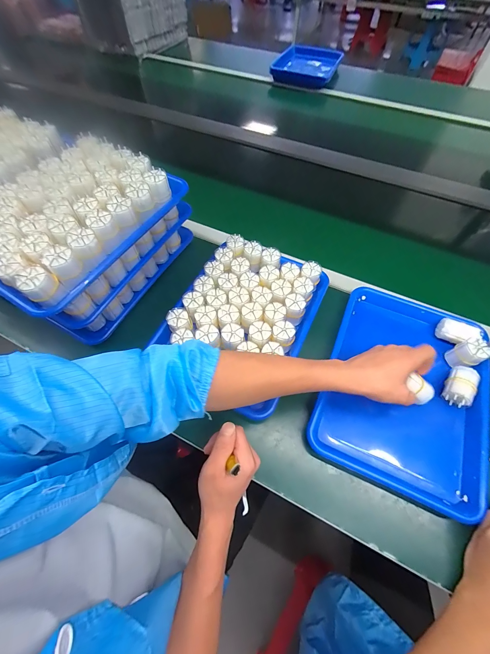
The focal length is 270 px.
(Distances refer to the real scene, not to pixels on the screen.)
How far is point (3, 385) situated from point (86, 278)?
0.20 meters

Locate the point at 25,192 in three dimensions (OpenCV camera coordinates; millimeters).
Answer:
(-339, -207, 411)

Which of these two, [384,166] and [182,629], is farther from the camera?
[384,166]

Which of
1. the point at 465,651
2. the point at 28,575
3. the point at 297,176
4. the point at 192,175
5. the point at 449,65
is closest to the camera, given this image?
the point at 28,575

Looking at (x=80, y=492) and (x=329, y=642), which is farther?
(x=329, y=642)

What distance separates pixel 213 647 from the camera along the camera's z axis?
295 millimetres

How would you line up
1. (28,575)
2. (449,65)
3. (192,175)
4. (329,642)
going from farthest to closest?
(449,65), (192,175), (329,642), (28,575)

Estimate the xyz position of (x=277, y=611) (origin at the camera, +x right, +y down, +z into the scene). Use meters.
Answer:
(0.097, 0.852, 0.800)

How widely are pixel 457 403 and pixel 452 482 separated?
0.383ft

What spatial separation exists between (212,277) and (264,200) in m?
0.36

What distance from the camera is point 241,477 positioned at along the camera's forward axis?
33.4cm

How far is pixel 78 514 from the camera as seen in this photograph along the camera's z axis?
0.25 meters

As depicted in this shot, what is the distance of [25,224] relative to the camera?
378 millimetres

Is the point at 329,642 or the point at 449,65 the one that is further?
the point at 449,65

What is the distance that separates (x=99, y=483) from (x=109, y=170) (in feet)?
1.50

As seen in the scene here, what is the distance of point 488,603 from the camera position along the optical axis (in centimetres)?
30.1

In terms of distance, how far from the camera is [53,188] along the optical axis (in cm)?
42.5

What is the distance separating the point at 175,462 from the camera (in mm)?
567

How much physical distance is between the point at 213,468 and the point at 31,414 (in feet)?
0.68

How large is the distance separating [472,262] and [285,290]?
49.5cm

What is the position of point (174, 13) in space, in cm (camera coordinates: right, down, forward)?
(-34.4, -152.5, 130.0)

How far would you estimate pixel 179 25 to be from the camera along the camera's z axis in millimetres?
1372

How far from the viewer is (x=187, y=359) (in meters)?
0.30
